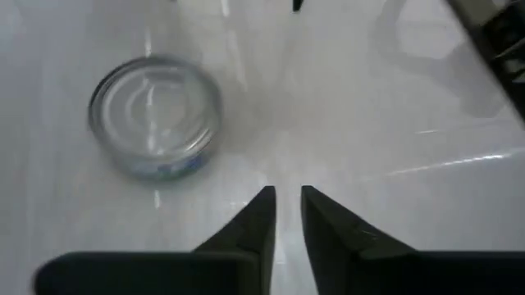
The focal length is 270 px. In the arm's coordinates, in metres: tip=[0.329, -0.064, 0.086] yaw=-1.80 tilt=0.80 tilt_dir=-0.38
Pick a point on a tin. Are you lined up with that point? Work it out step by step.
Tin: pixel (156, 115)
Spot straight below the gripper: (260, 229)
Gap right in the picture ≈ -0.075 m
Gap up in the picture ≈ 0.068 m
Picture right, in the arm's axes = (cos(yaw), sin(yaw)) = (cos(-1.80), sin(-1.80)) = (-0.227, -0.974)
Picture up, in the arm's axes = (-sin(yaw), cos(yaw)) = (0.974, -0.227)
Move = gap right × picture right + gap up × picture up = -0.075 × (-0.227, -0.974) + 0.068 × (0.974, -0.227) = (0.083, 0.058) m
Goal = tip + move = (0.329, -0.064) + (0.083, 0.058) = (0.412, -0.006) m
Distance to move = √(0.083² + 0.058²) = 0.101 m
Lined up (within 0.02 m)? 0.101 ≥ 0.02, so no
